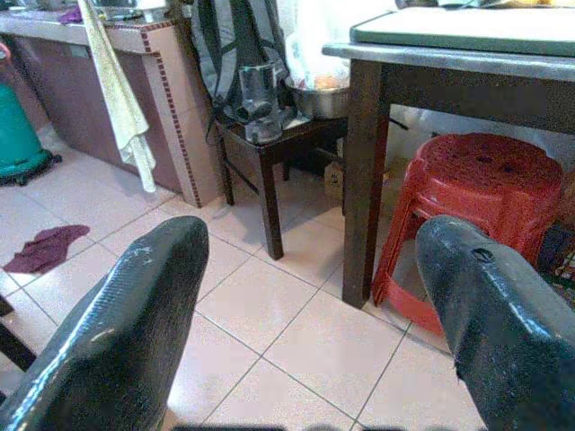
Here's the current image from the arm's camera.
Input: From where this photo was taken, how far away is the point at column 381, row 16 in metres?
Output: Approx. 0.728 m.
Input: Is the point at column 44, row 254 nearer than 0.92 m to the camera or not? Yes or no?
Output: No.
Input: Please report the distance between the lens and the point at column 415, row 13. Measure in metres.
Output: Approx. 0.732 m.
